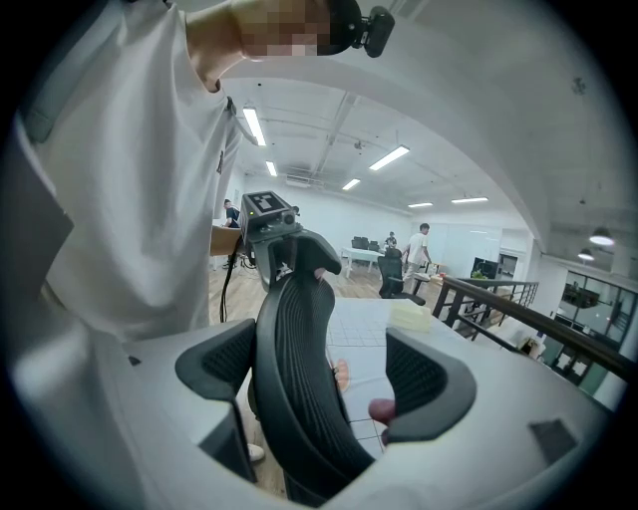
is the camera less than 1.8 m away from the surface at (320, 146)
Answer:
No
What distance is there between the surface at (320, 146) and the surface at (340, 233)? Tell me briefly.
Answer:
roughly 3.00 m
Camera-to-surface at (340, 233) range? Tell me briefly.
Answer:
Maybe 5.51 m.
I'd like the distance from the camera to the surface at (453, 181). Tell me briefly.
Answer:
3.57 m, roughly.
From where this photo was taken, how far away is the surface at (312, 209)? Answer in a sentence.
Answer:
It's about 5.35 m away.
